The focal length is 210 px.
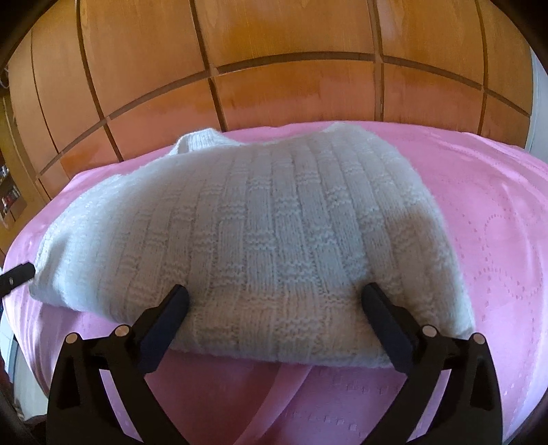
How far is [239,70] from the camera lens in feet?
1.280

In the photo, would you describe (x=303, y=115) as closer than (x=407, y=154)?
No

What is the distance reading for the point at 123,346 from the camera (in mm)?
53

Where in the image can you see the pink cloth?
[274, 394]

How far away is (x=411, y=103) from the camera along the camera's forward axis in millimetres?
393

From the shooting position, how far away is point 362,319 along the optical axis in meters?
0.094

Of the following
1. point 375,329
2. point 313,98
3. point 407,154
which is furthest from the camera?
point 313,98

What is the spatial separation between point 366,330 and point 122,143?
77.5 cm

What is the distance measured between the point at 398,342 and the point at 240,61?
54.2 centimetres

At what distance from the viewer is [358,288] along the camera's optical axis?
0.342ft

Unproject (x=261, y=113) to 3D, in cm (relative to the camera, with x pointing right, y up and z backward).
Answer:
(-3.4, 28.1, -47.3)

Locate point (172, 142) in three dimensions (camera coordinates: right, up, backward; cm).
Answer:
(-30.0, 24.8, -53.3)

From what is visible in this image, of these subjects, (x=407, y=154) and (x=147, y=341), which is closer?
(x=147, y=341)

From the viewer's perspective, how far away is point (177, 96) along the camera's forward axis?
433 millimetres

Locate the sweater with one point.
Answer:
(260, 240)

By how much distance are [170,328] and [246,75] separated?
512 mm

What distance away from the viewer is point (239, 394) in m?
0.112

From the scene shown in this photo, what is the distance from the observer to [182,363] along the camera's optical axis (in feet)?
0.428

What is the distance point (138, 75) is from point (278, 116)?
16.45 inches
